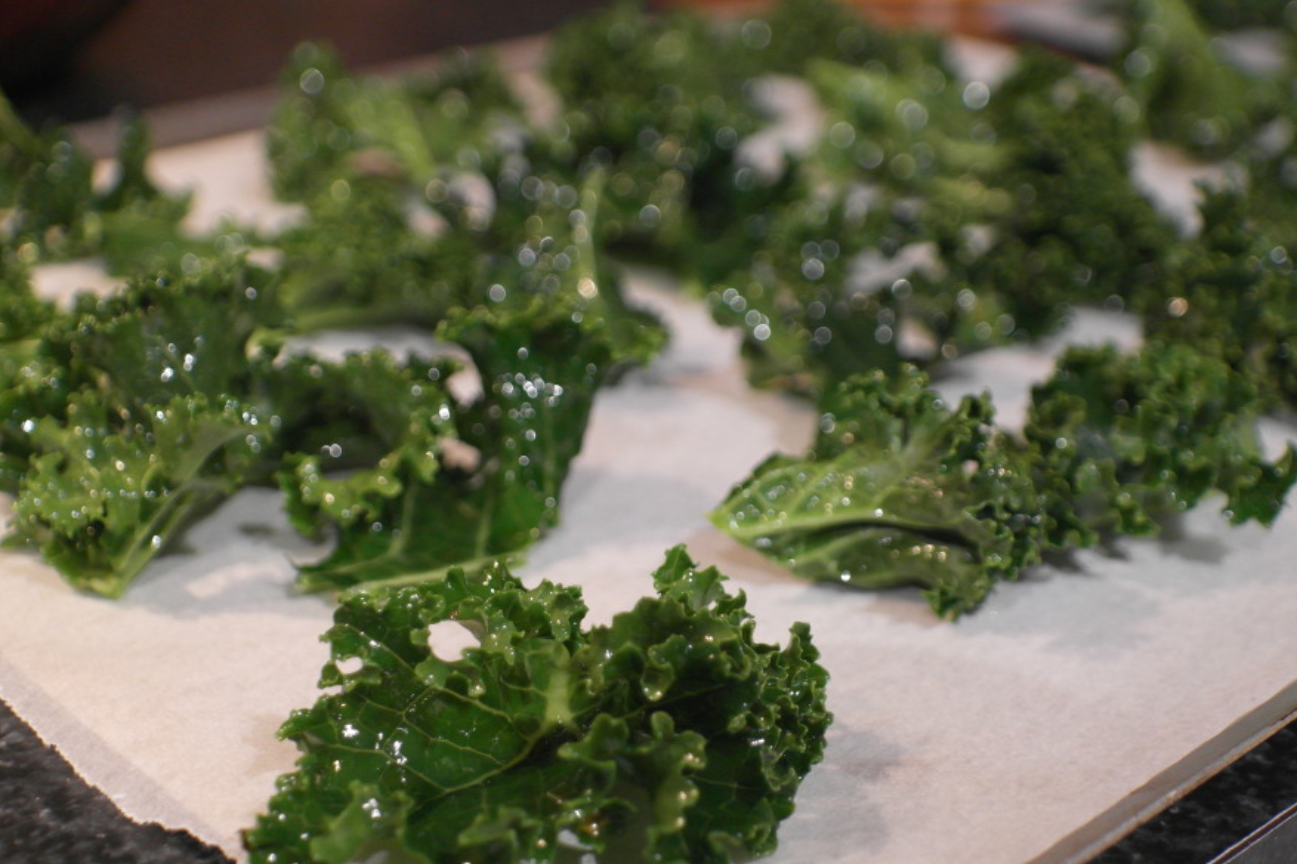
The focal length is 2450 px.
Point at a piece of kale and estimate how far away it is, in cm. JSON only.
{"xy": [540, 738], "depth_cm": 32.7}
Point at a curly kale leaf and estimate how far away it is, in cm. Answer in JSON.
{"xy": [997, 481], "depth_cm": 37.0}
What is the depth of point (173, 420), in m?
0.368
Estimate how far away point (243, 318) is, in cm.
39.0
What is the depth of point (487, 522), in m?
0.391
